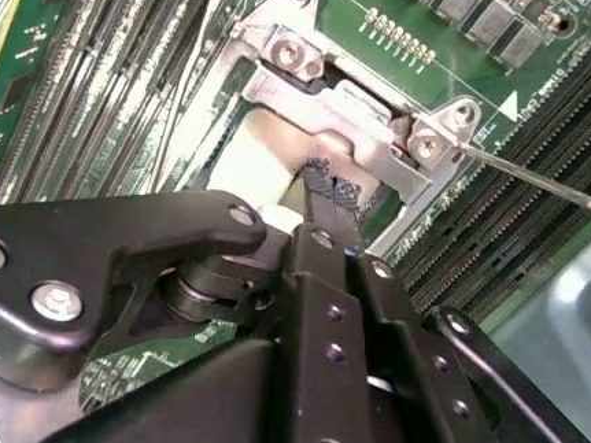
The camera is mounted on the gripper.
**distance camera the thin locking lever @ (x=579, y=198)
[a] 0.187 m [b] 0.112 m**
b

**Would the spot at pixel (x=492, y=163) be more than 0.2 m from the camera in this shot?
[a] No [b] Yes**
a

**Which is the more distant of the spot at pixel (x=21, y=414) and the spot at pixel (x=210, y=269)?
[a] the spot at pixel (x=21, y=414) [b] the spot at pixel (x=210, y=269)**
b

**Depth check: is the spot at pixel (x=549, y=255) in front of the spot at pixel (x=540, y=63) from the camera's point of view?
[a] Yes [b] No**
b

